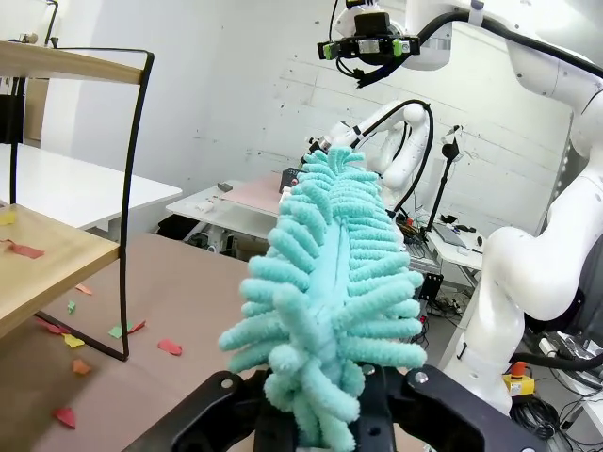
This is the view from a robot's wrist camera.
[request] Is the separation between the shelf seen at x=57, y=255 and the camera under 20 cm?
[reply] No
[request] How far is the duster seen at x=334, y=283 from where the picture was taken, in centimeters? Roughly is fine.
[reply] Estimated at 11 cm.
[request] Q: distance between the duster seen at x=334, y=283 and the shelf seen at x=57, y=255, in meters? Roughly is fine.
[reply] Approximately 0.29 m.
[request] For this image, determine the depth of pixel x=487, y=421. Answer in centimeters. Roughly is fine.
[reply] Close to 7 cm.
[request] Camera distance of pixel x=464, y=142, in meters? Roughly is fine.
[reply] Roughly 3.05 m from the viewpoint.
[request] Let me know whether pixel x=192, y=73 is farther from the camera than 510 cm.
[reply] No
